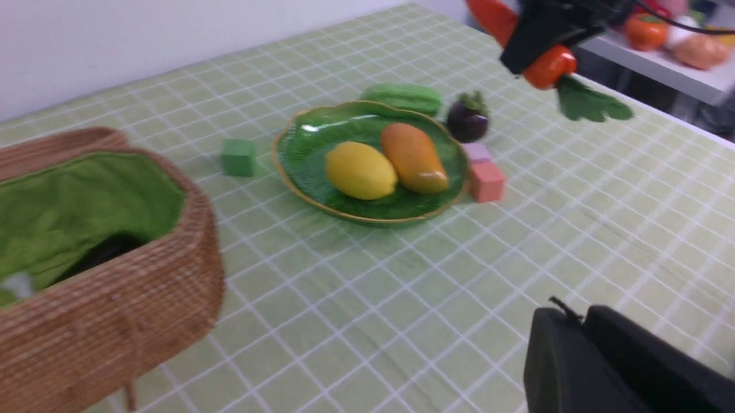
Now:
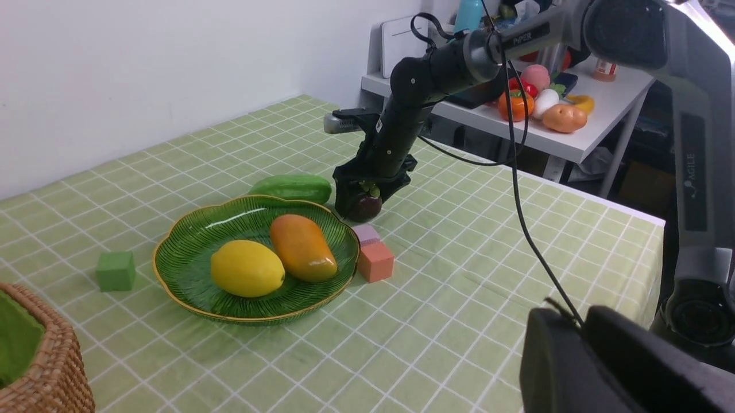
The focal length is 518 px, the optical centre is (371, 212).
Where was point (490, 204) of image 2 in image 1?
[611, 138]
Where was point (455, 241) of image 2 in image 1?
[571, 172]
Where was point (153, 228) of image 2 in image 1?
[269, 122]
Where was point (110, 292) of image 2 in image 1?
[233, 177]
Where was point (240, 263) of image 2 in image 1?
[353, 164]
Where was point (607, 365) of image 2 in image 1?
on the gripper
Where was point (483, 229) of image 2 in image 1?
[602, 163]
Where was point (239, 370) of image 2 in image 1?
[349, 265]
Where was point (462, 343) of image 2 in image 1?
[574, 277]
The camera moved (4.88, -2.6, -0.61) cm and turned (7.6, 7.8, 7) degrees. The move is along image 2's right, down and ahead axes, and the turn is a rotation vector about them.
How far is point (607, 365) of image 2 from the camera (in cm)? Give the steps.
Match in image 1: it moves with the camera, so can't triangulate
Depth ≈ 9.6 cm
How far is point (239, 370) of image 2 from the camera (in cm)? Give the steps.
Match in image 1: (349, 265)
Lens distortion: small
With the camera's turn undone = (349, 265) rotated by (-7.6, -7.8, -7) degrees = (287, 344)
Disparity in x = 287 - 239 = 48 px
Pixels from centre = 287 - 371 = -84 px
Depth = (focal length × move right - pixels from centre × move ahead) / disparity = (518 × 4.88 - (-84) × (-0.61)) / 48 = (2527.84 - 51.24) / 48 = 2476.6 / 48 = 51.6 cm
